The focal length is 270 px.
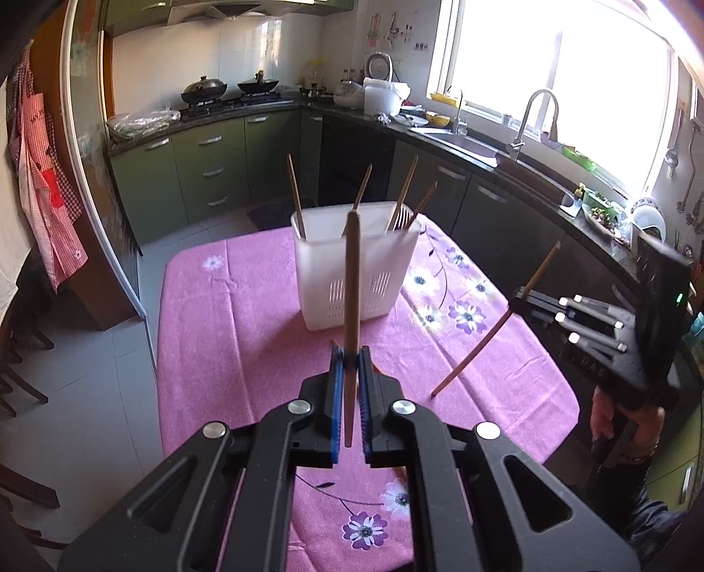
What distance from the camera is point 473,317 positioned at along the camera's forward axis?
0.425 metres

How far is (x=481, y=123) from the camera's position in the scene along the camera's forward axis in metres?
1.186

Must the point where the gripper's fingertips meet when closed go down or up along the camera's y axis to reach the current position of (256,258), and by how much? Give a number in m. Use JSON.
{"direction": "up", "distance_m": 0.092}

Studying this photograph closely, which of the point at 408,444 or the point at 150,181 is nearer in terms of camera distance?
the point at 408,444

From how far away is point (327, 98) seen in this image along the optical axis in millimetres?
1617

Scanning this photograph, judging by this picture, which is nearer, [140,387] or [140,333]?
[140,387]

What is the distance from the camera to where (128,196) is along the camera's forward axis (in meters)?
1.167

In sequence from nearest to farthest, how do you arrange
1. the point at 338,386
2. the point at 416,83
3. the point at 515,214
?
the point at 338,386 → the point at 515,214 → the point at 416,83

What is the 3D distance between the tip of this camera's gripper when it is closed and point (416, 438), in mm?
67

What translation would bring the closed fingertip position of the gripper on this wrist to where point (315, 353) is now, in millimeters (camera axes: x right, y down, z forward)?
(-45, 52, 223)

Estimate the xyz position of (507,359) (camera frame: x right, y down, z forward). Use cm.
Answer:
(25.4, 11.2, 36.9)

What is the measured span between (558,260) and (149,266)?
83.61 inches

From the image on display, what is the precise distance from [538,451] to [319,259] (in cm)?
39.4

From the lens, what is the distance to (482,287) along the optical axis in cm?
47.7

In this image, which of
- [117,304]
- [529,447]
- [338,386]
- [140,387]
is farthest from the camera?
[117,304]

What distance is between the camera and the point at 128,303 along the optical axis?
105.2cm

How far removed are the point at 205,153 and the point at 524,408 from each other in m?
1.852

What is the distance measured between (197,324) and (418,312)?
346mm

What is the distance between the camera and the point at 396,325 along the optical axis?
40.0 centimetres

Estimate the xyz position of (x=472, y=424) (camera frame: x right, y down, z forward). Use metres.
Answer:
(0.162, 0.177, 0.295)

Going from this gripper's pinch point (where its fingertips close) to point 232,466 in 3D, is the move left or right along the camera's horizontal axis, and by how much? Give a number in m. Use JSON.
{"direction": "left", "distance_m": 0.033}

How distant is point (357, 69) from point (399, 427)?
2227 mm

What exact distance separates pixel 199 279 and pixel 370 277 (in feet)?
0.998

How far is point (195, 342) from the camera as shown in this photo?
0.340 meters

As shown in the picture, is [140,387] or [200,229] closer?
[140,387]

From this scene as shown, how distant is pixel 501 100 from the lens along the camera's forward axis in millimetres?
1098

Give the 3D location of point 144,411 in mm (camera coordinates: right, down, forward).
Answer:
(-882, 529, 834)
